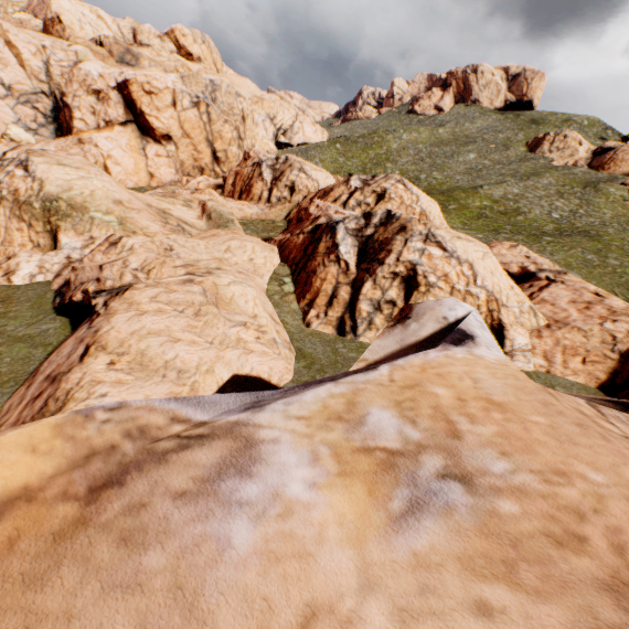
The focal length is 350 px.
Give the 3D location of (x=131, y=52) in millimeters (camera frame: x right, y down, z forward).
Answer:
(-30442, -43744, 60814)

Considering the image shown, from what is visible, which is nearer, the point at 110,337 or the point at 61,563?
the point at 61,563

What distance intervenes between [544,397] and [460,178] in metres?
69.3

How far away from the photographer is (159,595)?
220 cm

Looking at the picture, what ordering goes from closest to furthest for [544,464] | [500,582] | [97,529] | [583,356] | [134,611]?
[134,611]
[500,582]
[97,529]
[544,464]
[583,356]

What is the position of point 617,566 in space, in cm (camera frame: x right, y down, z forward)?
(218, 182, 245)

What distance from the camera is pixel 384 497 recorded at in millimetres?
2819

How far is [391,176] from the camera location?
3494 cm

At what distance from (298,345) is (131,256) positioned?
874 centimetres

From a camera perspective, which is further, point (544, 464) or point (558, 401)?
point (558, 401)

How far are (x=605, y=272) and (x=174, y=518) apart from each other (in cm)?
3831

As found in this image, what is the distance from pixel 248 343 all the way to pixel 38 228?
17.2 metres

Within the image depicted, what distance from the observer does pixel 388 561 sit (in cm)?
235

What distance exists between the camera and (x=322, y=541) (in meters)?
2.46

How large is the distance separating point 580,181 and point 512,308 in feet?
190

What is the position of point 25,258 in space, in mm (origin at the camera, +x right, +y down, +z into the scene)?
(-16608, -3190, 20919)

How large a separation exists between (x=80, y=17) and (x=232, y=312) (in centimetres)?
7932

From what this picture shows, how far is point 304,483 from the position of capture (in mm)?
2924

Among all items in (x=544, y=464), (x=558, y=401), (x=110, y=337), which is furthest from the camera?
(x=110, y=337)

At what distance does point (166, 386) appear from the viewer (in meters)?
11.2

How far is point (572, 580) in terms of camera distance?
234cm

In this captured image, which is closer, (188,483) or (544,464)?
(188,483)

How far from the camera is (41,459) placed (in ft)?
9.44
